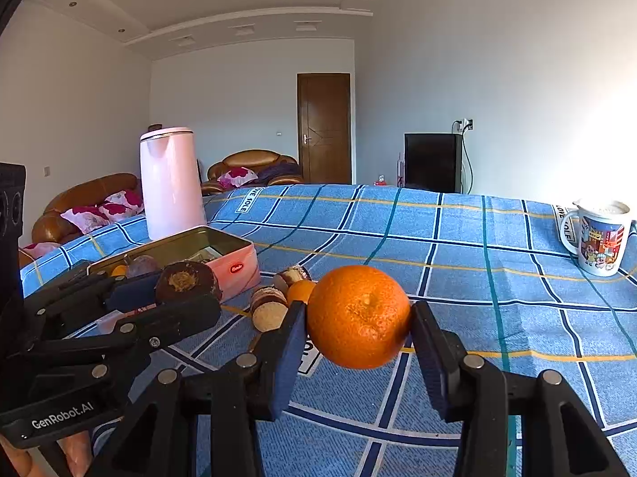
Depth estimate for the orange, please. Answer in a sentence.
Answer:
The estimated depth of the orange from the camera is 103 millimetres.
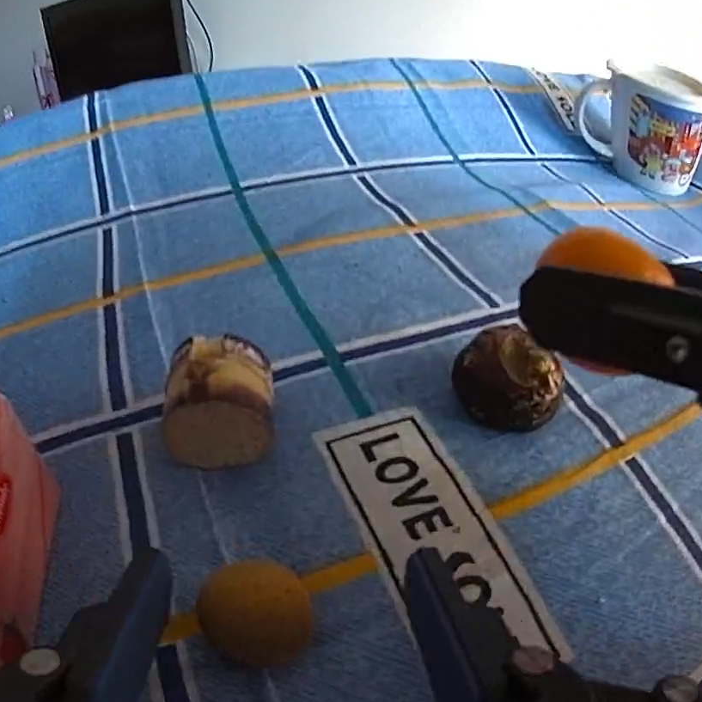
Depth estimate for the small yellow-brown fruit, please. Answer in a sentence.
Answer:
The estimated depth of the small yellow-brown fruit from the camera is 111 millimetres.
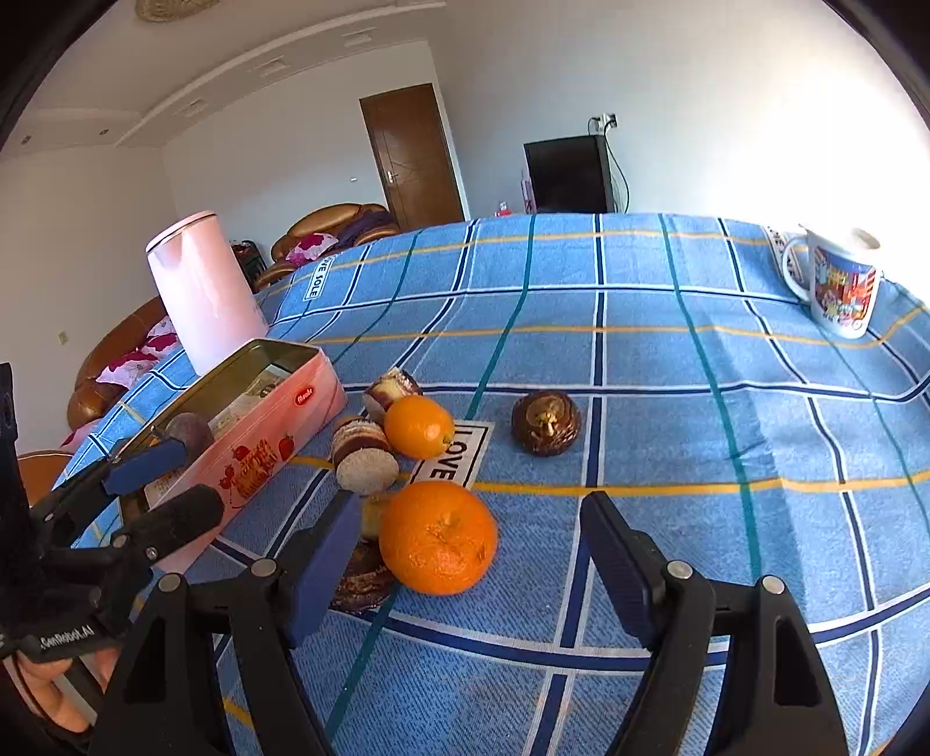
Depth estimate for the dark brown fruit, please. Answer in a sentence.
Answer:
The estimated depth of the dark brown fruit from the camera is 176 millimetres.
